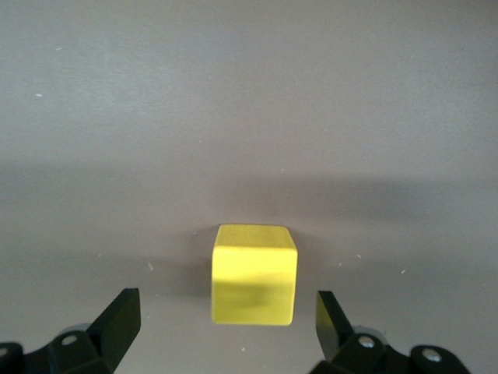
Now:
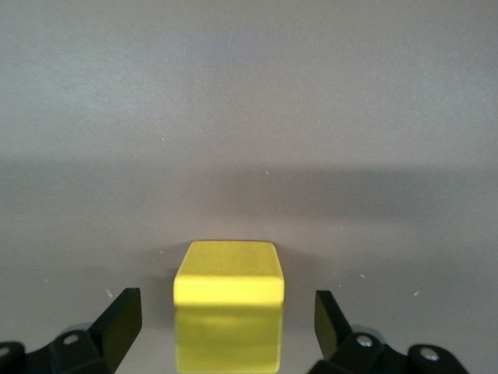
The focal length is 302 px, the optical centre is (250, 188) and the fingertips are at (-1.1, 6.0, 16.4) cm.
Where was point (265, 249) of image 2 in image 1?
[281, 231]
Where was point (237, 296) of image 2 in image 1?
[261, 263]
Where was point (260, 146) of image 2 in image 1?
[277, 149]
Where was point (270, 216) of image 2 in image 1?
[285, 205]
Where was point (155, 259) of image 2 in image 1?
[189, 238]
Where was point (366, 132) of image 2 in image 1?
[363, 139]
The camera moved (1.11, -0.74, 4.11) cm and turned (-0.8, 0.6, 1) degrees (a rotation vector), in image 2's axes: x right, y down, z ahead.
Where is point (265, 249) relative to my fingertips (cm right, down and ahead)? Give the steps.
Same point in image 1: (281, 231)
Lens distortion: small
Without the rotation = (281, 231) rotated by (0.8, -0.6, -1) degrees = (278, 226)
Disparity in y = 226 - 249 = -23 px
Pixels from centre = 226 - 188 = 38 px
Depth = (focal length * move down - pixels from centre * move ahead) / disparity = (302 * (-0.74) - 38 * 4.11) / (-23) = (-223.48 - 156.18) / (-23) = -379.66 / (-23) = 16.5 cm
Right of the camera = (x - centre x) * depth / focal length = (265 - 250) * 16.5 / 302 = 0.8 cm
Down from the camera = (y - centre y) * depth / focal length = (249 - 188) * 16.5 / 302 = 3.3 cm
Offset = (right, down, depth) - fingertips = (0.8, 3.3, 16.5) - (-1.1, 6.0, 16.4) = (1.9, -2.7, 0.1) cm
If I closed now, would that point be between the fingertips? no
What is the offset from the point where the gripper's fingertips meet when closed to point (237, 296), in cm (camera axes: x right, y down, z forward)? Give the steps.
Same point in image 1: (261, 263)
Lens distortion: small
Without the rotation = (261, 263) rotated by (0.8, -0.6, -1) degrees = (259, 258)
Disparity in y = 258 - 296 = -38 px
Pixels from centre = 258 - 188 = 70 px
Depth = (focal length * move down - pixels from centre * move ahead) / disparity = (302 * (-0.74) - 70 * 4.11) / (-38) = (-223.48 - 287.7) / (-38) = -511.18 / (-38) = 13.5 cm
Right of the camera = (x - centre x) * depth / focal length = (237 - 250) * 13.5 / 302 = -0.6 cm
Down from the camera = (y - centre y) * depth / focal length = (296 - 188) * 13.5 / 302 = 4.8 cm
Offset = (right, down, depth) - fingertips = (-0.6, 4.8, 13.5) - (-1.1, 6.0, 16.4) = (0.5, -1.2, -2.9) cm
If I closed now, would that point be between the fingertips? maybe
